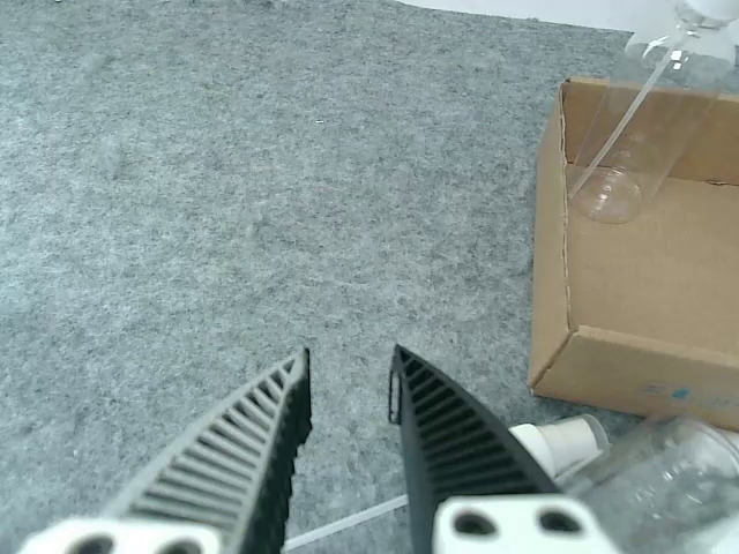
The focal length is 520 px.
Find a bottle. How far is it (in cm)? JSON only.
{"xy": [673, 66], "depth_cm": 25.0}
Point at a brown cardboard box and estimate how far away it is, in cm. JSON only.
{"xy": [635, 322], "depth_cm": 28.3}
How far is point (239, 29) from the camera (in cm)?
42.7
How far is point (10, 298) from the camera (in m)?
0.286
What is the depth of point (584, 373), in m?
0.223
